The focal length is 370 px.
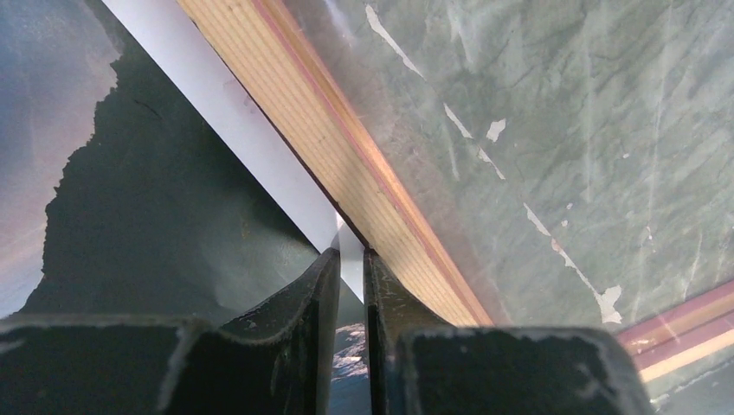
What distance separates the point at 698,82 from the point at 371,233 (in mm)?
135

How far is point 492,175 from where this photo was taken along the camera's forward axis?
5.76 inches

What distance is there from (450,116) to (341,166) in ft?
0.138

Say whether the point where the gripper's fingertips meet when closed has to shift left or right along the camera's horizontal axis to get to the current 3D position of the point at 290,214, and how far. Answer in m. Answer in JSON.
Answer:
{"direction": "left", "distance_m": 0.022}

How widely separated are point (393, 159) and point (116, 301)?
0.125 meters

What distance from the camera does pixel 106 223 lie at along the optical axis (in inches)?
5.20

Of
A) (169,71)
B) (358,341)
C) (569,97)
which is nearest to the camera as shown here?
(169,71)

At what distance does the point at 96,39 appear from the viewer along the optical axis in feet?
0.341

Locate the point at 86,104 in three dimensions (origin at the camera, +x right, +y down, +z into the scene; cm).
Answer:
(-8.4, -3.2, 11.2)

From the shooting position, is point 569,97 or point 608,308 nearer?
point 569,97

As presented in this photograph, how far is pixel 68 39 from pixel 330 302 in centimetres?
10.5

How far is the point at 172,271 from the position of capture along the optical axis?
0.147 meters

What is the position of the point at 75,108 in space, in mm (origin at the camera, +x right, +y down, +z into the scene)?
(-88, -31, 112)

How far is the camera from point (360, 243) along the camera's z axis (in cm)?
15.2

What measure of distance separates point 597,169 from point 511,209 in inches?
1.51

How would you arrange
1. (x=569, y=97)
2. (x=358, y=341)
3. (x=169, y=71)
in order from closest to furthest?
(x=169, y=71) → (x=569, y=97) → (x=358, y=341)

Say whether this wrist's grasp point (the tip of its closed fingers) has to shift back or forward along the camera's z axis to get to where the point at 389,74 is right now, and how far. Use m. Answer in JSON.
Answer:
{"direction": "back", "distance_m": 0.029}

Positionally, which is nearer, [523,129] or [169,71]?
[169,71]

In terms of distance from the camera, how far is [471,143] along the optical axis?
0.452 ft

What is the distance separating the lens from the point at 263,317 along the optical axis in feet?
0.258

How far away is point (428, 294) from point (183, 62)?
0.125 metres

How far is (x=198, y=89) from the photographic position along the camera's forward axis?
4.43 inches

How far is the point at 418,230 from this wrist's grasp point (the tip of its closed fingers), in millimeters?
29

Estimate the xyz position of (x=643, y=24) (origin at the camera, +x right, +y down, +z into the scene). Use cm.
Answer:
(9.3, -6.2, 12.4)

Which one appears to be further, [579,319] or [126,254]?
[579,319]

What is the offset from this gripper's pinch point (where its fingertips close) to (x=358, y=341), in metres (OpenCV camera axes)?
(0.003, 0.047, 0.033)

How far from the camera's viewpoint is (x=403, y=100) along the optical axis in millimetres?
126
